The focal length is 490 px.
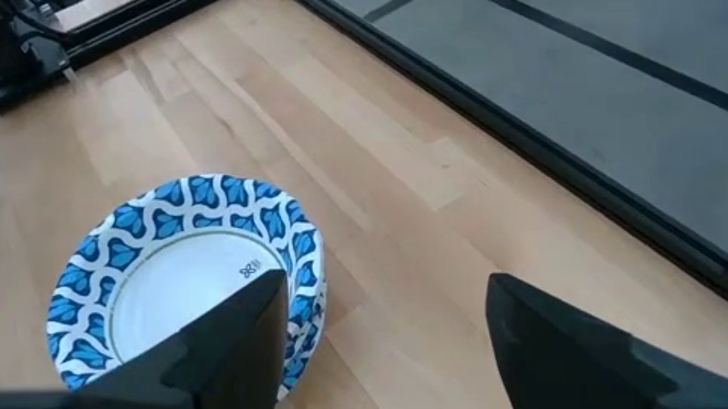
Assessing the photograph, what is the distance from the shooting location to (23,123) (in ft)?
1.994

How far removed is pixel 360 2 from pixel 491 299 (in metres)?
2.546

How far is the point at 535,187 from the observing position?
43.8cm

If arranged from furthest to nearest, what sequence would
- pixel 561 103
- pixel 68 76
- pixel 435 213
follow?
1. pixel 561 103
2. pixel 68 76
3. pixel 435 213

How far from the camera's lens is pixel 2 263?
0.463 metres

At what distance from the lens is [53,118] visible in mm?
604

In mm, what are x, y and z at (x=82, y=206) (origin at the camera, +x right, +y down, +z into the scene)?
(-293, 2, 498)

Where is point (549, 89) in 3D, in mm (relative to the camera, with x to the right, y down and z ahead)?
(680, -422, 1858)

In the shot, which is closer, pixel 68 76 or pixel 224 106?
pixel 224 106

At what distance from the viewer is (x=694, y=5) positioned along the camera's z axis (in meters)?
2.064

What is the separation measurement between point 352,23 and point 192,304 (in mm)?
421

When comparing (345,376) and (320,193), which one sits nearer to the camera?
(345,376)

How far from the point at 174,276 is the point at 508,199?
0.280 m

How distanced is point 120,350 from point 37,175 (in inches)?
13.27

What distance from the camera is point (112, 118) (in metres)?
0.586

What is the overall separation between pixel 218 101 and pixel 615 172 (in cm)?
137.7

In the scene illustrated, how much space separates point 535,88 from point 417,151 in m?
1.548

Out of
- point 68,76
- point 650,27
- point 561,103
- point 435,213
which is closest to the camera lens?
point 435,213

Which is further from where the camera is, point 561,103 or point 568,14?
point 568,14

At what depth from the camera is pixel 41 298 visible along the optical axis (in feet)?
1.411

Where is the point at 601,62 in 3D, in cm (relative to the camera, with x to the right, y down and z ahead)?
(89.9, -53.6, 191.4)

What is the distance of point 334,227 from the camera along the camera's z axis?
43.8cm

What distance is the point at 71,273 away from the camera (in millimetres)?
316
